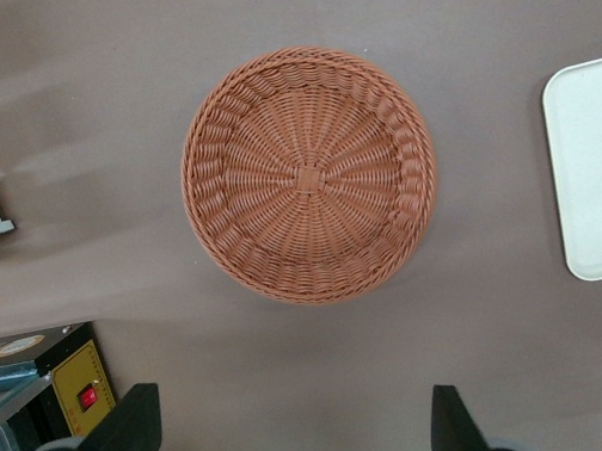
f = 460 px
Guess how far the red switch at pixel (83, 394) is from the lens.
Options: 45.9 inches | 88.5 inches | 170.5 inches | 23.9 inches
-> 23.9 inches
Guess how far the surface at (212, 372) is from the lens.
Options: 12.3 inches | 25.9 inches
-> 25.9 inches
Guess how far the surface at (32, 207) is from the lens.
Options: 14.0 inches | 25.2 inches
-> 25.2 inches
Guess how far the surface at (311, 322) is from the lens.
Options: 6.2 inches | 12.4 inches | 24.6 inches
-> 24.6 inches
Guess how far the surface at (215, 294) is from the lens.
Options: 163.9 inches | 46.7 inches | 87.5 inches | 24.9 inches
-> 24.9 inches
Guess how far the surface at (44, 303) is from the lens.
Options: 26.2 inches | 13.9 inches
-> 26.2 inches
Quick check: how far is the surface at (215, 294) from the red switch at pixel (83, 394)?
Options: 14.6 inches | 8.2 inches
-> 8.2 inches
